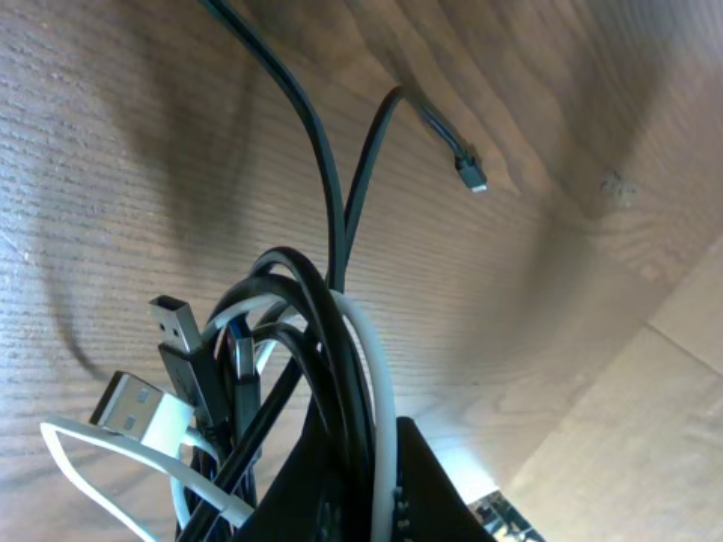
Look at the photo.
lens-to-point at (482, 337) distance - 0.399 m
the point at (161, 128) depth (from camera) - 0.144 m
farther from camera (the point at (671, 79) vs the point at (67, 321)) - the point at (671, 79)
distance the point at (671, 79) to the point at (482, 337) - 0.228 m
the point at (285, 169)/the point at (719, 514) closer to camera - the point at (285, 169)
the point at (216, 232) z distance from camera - 0.178 m
